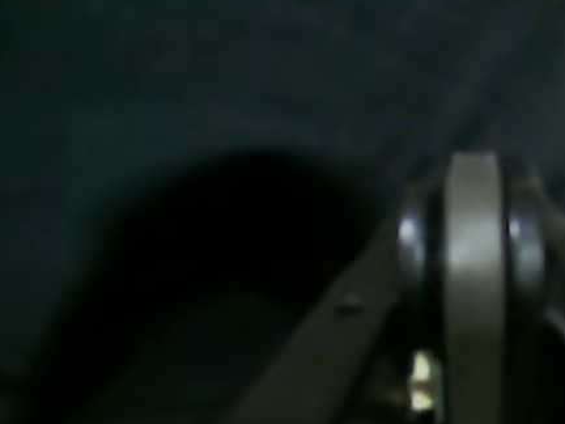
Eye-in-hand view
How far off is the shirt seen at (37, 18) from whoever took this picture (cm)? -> 24.5 centimetres.
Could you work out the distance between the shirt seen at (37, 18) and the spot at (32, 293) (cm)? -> 8.6 centimetres.
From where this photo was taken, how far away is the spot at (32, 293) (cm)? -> 21.5 centimetres.
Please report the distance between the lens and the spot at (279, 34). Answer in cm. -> 26.7 centimetres.
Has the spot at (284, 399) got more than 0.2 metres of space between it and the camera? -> Nope.
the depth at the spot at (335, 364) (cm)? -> 7.6 centimetres.
